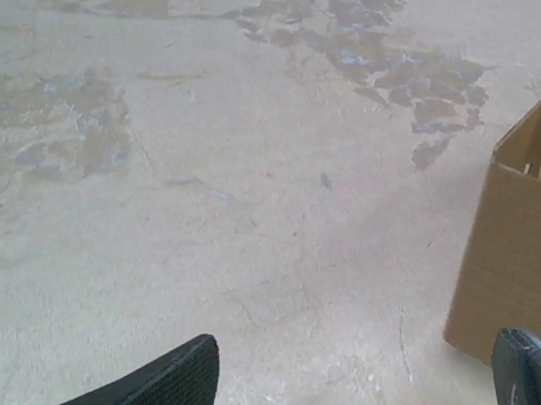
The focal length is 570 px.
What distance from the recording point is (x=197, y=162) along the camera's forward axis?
304mm

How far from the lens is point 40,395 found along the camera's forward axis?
0.739 ft

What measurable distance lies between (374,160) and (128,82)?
140mm

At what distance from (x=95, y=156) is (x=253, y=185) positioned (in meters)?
0.077

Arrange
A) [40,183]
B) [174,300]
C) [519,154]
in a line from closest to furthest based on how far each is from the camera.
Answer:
[519,154], [174,300], [40,183]

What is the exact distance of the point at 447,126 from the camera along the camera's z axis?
13.11 inches

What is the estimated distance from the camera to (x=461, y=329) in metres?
0.204

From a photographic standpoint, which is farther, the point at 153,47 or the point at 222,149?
the point at 153,47

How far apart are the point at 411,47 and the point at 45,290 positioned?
0.872ft

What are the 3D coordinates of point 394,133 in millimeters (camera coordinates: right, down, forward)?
(72, -40, 326)

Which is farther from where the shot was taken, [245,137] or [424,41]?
[424,41]

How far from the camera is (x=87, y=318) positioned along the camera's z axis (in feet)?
0.808

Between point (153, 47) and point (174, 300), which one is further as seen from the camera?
point (153, 47)

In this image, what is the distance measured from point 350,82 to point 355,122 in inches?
1.41

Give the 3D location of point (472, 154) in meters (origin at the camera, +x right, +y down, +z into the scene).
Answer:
(0.117, -0.029, 0.319)

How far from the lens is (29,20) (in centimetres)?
36.9

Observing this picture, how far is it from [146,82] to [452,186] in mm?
178

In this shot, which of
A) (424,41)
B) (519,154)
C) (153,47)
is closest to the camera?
(519,154)

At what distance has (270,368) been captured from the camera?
232mm

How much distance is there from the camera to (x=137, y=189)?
290mm

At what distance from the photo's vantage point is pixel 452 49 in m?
0.385

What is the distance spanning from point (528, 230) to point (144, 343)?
0.155 metres

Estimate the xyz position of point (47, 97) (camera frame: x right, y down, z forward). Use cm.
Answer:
(-11.1, -5.3, 32.8)
